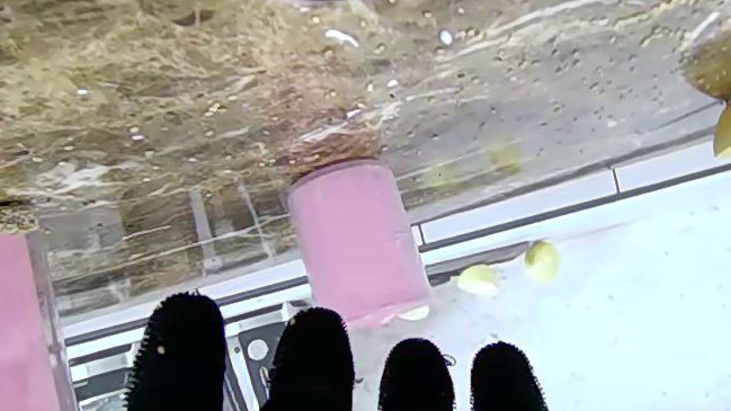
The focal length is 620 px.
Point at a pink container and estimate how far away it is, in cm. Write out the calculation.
Location: (347, 210)
Endpoints: (305, 261), (410, 227)
Apparent span = sqrt((410 - 305)**2 + (261 - 227)**2) = 110 px
Actual span ~ 5.6 cm
Distance = focal length * actual span / apparent span = 620 * 5.6 / 110 = 31.6 cm
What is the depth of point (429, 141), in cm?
32.3
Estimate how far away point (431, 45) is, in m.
0.21
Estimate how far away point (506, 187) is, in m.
0.54
